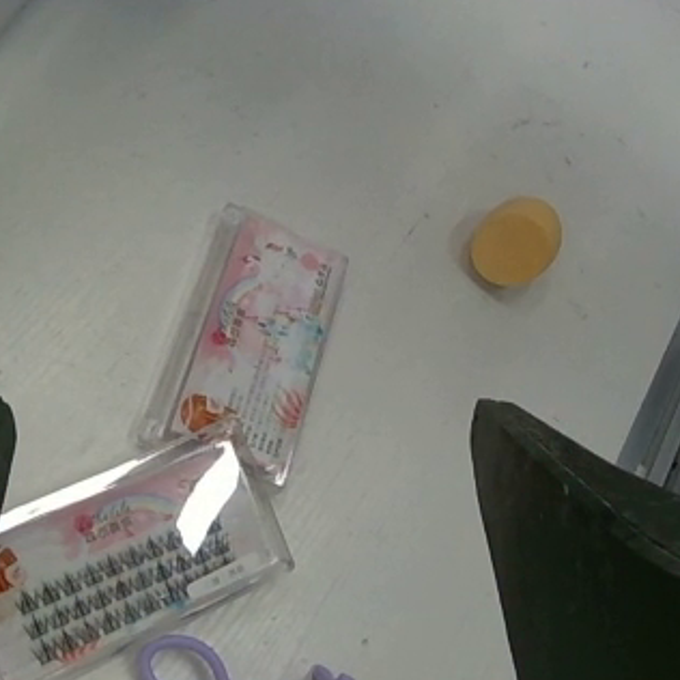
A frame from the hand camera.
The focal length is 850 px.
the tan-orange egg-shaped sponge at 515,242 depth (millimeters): 417
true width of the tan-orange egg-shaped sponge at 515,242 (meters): 0.04
